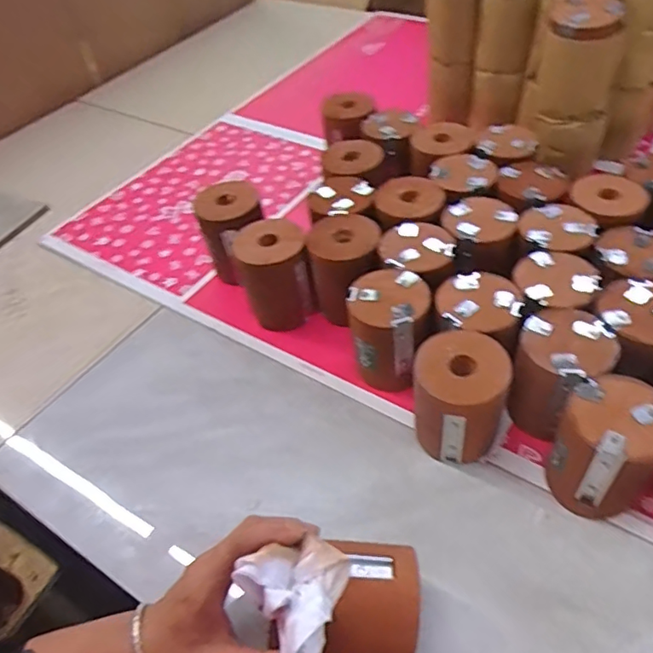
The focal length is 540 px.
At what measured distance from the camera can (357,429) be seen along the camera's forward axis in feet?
1.755

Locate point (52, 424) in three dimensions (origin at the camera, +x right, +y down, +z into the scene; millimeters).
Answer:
(-295, 107, 597)

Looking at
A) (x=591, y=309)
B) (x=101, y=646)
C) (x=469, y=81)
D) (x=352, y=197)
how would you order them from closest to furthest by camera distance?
(x=101, y=646)
(x=591, y=309)
(x=352, y=197)
(x=469, y=81)

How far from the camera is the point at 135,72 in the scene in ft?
4.300

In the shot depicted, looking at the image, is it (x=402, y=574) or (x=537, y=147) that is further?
(x=537, y=147)

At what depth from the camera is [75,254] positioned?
79.2cm

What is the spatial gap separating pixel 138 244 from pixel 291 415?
39.1 cm

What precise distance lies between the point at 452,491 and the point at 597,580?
0.441 ft

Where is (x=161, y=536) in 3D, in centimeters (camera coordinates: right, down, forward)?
(-14.8, 19.1, 48.6)

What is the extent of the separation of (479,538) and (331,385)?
216 millimetres

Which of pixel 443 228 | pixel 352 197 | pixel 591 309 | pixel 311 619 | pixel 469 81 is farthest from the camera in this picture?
pixel 469 81

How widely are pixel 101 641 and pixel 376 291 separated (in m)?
0.356

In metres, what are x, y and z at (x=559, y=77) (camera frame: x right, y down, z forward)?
(0.284, -0.301, 0.656)

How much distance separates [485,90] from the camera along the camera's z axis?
848mm

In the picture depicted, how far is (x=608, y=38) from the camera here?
61.5 cm

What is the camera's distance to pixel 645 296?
47.3 centimetres

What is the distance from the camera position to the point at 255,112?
1.110 m

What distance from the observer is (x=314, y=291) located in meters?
0.630

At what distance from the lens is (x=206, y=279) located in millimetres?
728

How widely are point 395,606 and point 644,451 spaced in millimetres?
211

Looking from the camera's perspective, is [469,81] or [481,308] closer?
[481,308]

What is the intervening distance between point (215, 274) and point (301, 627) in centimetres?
51.8

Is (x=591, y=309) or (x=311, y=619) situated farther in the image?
(x=591, y=309)
